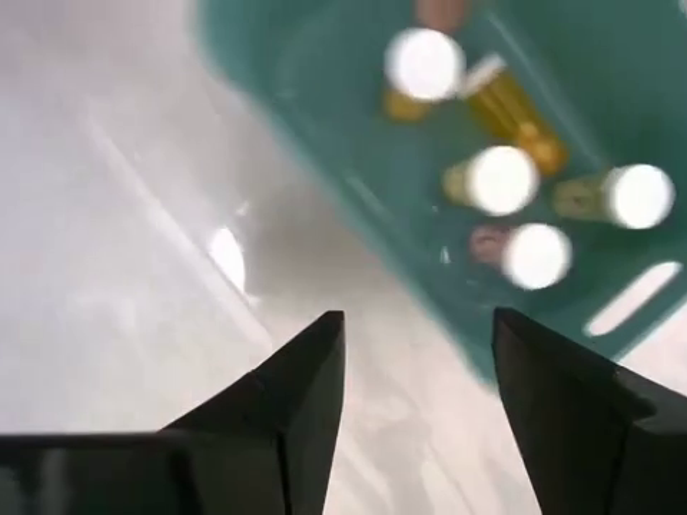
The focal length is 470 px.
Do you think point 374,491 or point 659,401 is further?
point 374,491

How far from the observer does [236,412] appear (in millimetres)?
63

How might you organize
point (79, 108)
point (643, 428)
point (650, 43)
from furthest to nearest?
point (79, 108) > point (650, 43) > point (643, 428)

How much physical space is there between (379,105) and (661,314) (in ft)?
0.489

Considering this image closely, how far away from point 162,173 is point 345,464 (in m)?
0.170

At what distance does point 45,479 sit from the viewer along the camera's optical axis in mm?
38

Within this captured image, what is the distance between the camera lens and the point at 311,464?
0.073 meters

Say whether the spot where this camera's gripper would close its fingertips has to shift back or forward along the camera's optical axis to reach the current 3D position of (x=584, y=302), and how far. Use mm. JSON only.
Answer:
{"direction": "forward", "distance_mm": 87}

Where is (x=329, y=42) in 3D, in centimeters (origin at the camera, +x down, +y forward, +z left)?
(-10.3, 22.4, 0.6)

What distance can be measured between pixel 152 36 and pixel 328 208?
109mm

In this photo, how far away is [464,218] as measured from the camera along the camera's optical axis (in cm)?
22.8

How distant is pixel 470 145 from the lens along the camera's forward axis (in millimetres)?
224

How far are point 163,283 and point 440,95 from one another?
15.2 cm

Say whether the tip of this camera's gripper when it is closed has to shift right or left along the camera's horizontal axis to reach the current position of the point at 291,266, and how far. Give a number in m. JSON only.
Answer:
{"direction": "left", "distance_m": 0.044}

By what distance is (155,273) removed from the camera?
0.227m

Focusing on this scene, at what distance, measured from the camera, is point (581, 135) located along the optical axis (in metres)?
0.223

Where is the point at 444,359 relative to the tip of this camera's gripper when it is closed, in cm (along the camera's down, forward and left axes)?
(3.5, 13.2, -3.3)

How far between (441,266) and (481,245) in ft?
0.077

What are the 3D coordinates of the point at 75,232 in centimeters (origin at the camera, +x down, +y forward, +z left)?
(-1.1, 22.3, 12.2)

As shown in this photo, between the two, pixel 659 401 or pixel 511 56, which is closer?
pixel 659 401

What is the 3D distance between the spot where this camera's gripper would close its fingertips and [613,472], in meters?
0.052

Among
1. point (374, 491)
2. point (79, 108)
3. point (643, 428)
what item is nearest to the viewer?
point (643, 428)

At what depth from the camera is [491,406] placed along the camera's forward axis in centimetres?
24.5

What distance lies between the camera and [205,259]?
227mm

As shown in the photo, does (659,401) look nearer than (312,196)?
Yes

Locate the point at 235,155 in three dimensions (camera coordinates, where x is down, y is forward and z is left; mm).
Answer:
(-47, 221, 50)

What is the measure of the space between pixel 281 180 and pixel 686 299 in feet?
0.573
